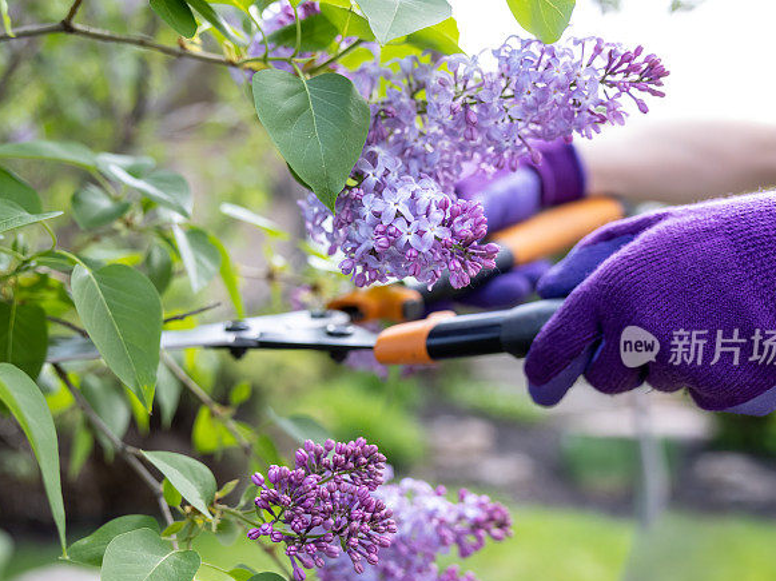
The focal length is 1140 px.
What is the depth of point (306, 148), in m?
0.468
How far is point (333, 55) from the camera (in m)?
0.534
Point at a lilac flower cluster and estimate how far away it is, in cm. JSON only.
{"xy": [464, 139], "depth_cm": 52.0}
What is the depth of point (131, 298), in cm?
49.2
